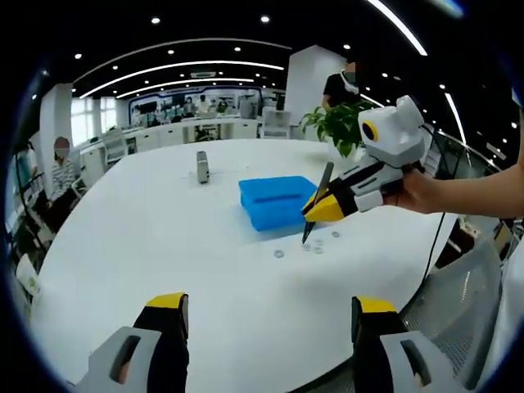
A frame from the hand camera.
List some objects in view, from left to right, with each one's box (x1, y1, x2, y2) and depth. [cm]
small gray box: [196, 151, 210, 183], 44.9 cm
white office chair: [199, 111, 218, 119], 388.7 cm
blue plastic box: [239, 176, 317, 231], 39.9 cm
white office chair: [260, 106, 291, 139], 262.5 cm
green potted plant: [300, 100, 376, 158], 62.2 cm

